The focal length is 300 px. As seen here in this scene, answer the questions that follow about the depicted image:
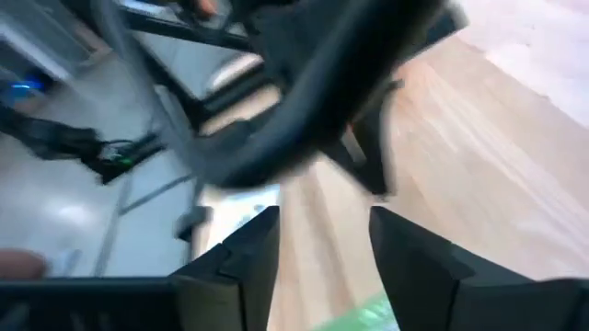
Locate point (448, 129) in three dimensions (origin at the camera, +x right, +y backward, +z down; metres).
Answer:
(0.157, -0.305, -0.039)

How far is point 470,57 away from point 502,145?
13.8 centimetres

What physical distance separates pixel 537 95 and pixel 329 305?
0.28 meters

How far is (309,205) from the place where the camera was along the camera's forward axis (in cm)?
33.5

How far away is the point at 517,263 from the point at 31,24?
561.9 centimetres

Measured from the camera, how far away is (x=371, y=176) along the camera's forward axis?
202 mm

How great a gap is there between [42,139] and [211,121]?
278 millimetres

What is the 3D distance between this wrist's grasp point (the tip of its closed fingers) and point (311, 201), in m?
0.23

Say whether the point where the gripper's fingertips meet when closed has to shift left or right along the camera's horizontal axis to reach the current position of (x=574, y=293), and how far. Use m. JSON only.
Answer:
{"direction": "right", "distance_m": 0.023}

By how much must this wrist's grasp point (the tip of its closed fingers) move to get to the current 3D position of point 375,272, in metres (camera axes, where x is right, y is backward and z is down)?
(0.058, -0.146, 0.073)

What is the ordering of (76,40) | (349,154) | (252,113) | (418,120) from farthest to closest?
(76,40) → (252,113) → (418,120) → (349,154)

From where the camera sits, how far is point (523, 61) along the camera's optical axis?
0.31 meters

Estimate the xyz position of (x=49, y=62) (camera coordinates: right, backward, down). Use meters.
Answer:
(-3.413, -4.055, -1.436)

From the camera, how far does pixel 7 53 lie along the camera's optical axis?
12.352 ft

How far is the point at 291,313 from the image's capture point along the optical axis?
270 mm

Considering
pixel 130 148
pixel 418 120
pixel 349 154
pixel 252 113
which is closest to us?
pixel 349 154

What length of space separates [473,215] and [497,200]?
22 millimetres

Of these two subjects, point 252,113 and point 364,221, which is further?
point 252,113

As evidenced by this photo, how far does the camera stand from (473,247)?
0.755 feet

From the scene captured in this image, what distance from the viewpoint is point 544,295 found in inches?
1.53

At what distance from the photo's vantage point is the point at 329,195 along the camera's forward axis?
0.33 m

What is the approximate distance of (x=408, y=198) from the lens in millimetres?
282

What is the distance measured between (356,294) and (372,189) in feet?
0.34

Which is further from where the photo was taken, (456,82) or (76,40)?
(76,40)

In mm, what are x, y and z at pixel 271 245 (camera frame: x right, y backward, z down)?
(-7, -84, 22)

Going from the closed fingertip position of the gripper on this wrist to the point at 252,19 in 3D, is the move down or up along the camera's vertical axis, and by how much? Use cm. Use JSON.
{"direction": "up", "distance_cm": 10.1}

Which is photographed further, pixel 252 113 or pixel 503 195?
pixel 252 113
